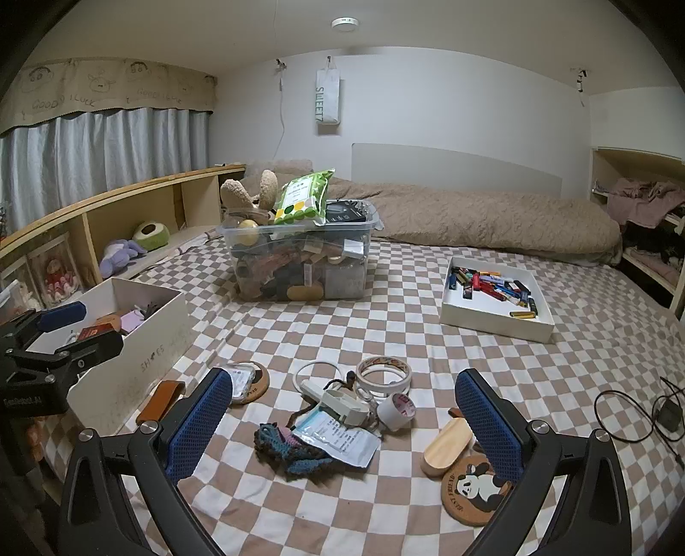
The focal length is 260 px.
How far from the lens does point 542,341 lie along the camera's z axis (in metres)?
0.452

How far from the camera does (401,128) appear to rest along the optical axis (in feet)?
3.588

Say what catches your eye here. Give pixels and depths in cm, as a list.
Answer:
- full bin (300, 261): 60.5 cm
- panda coaster (473, 487): 21.8 cm
- open box (141, 342): 32.2 cm
- packet (343, 435): 29.3 cm

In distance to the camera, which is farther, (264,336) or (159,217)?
(159,217)

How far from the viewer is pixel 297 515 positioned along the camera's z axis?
0.206 metres

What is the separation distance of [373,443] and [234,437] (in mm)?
185

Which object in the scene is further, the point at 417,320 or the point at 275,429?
the point at 417,320

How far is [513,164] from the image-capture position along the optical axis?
1.032 metres

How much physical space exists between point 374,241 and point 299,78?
0.996 metres

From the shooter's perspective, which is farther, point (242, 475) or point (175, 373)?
point (175, 373)

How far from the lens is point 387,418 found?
0.996 ft

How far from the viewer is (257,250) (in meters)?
0.587

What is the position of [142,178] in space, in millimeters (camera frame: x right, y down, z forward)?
(-939, -541, 870)

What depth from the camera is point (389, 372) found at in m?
0.421

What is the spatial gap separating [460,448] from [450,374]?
0.164 meters

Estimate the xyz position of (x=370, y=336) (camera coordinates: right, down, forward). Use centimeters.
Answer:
(5.0, 8.2, 51.3)

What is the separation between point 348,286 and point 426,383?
0.323 m

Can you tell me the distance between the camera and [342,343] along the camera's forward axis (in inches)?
19.34
